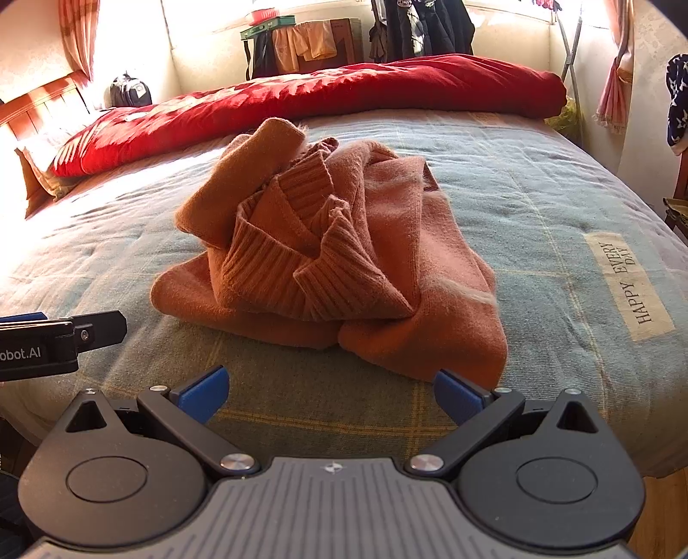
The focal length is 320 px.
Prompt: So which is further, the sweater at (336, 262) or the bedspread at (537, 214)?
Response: bedspread

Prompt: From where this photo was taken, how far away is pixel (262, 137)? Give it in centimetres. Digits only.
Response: 20.3

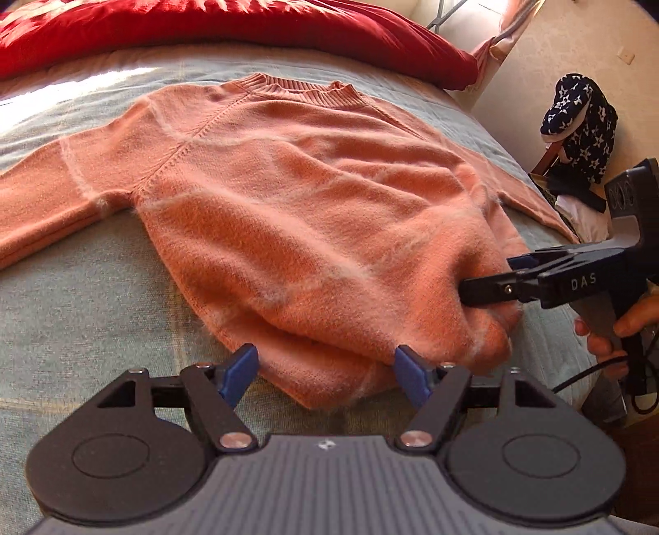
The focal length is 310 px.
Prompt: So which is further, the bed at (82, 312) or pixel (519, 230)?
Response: pixel (519, 230)

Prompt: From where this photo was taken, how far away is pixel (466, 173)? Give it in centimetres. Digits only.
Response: 36.4

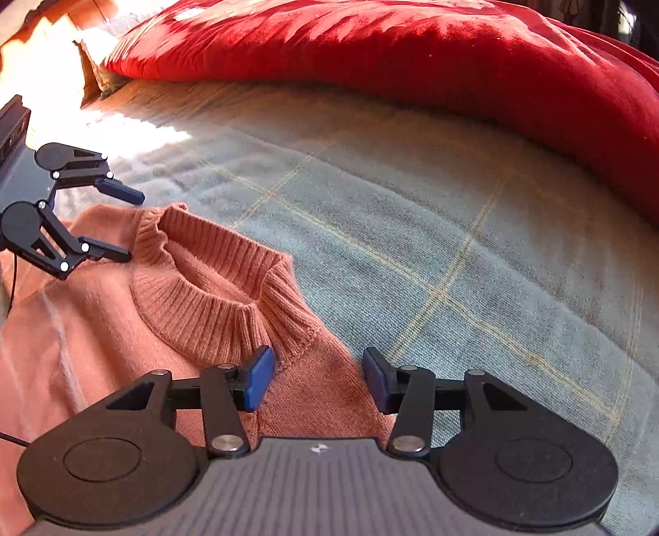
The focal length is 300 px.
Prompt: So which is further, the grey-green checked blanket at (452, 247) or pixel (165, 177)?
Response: pixel (165, 177)

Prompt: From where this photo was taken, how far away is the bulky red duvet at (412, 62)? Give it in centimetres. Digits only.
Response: 23.6

